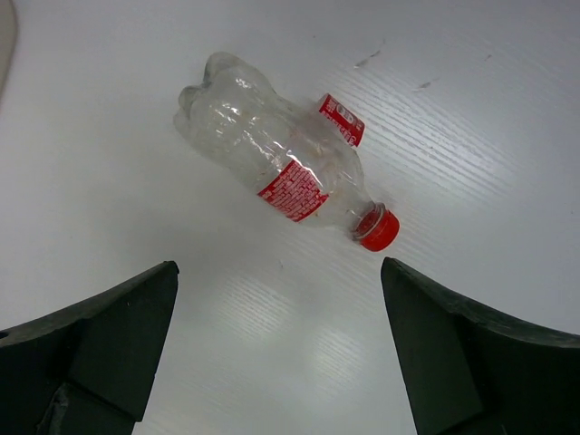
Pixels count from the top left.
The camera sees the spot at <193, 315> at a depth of 293 millimetres.
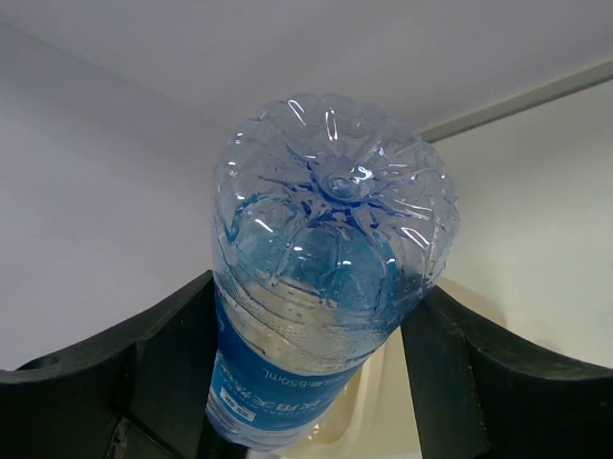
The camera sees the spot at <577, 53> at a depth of 530 millimetres.
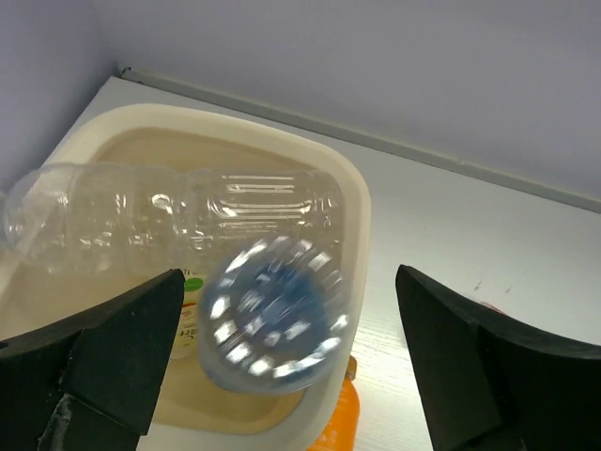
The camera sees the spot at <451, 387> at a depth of 96 millimetres.
